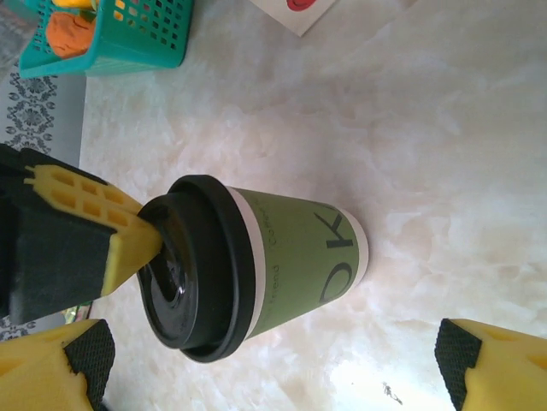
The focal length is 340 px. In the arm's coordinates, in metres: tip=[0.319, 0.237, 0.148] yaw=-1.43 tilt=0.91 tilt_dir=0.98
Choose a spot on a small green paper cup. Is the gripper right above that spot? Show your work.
Small green paper cup: at (299, 261)
Where the gripper would land: (439, 289)
Gap right in the picture ≈ -0.037 m
Gap up in the picture ≈ 0.018 m
Picture right, in the arm's axes = (cos(yaw), sin(yaw)) = (cos(-1.43), sin(-1.43)) = (0.140, -0.990)
Picture up, in the arm's axes = (-sin(yaw), cos(yaw)) = (0.990, 0.140)
Move = gap right · picture right + gap up · picture up = -0.037 · (0.140, -0.990) + 0.018 · (0.990, 0.140) = (0.013, 0.039) m
Target = tip + move = (0.319, 0.237) + (0.013, 0.039) = (0.332, 0.276) m
Length of the move = √(0.013² + 0.039²) = 0.041 m
Lined up (within 0.02 m)? 0.041 ≥ 0.02, so no
